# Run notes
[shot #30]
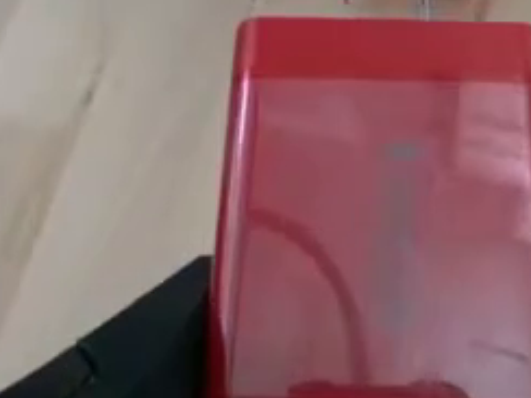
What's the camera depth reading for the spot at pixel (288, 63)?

3.9 inches

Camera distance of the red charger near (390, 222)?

3.5 inches

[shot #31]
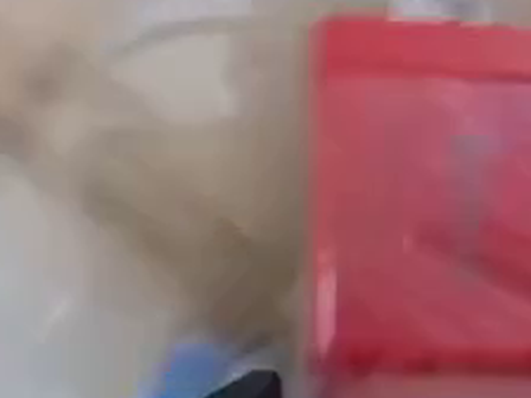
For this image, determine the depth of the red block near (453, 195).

5.0 inches

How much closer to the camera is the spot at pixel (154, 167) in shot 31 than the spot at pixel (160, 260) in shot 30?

3.7 inches

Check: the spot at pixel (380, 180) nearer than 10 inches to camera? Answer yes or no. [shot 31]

yes

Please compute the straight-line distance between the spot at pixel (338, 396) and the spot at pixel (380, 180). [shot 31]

1.5 inches

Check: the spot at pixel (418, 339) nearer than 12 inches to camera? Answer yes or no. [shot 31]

yes

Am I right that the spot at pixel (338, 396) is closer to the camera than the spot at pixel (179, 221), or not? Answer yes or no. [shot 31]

yes

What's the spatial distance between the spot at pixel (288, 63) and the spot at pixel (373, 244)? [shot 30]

1.1 inches

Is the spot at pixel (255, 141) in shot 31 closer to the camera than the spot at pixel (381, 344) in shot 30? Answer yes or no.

no

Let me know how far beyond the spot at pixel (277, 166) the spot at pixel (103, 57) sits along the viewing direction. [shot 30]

7.5 inches

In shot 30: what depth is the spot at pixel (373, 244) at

3.5 inches

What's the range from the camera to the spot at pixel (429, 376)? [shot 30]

3.3 inches

